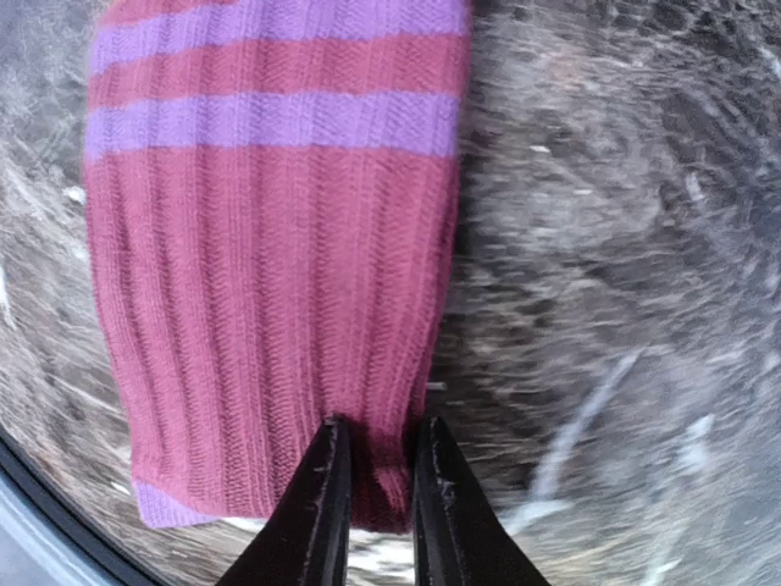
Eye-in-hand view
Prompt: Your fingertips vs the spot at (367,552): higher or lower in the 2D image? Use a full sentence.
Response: In the 2D image, the fingertips appear higher than the spot at (367,552).

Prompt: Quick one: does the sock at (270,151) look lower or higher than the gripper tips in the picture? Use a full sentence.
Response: The sock at (270,151) is higher in the picture.

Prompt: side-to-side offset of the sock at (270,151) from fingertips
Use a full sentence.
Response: The off-center distance of the sock at (270,151) from the gripper centerline is 2 centimetres to the left.

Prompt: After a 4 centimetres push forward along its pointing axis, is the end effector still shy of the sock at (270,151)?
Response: no

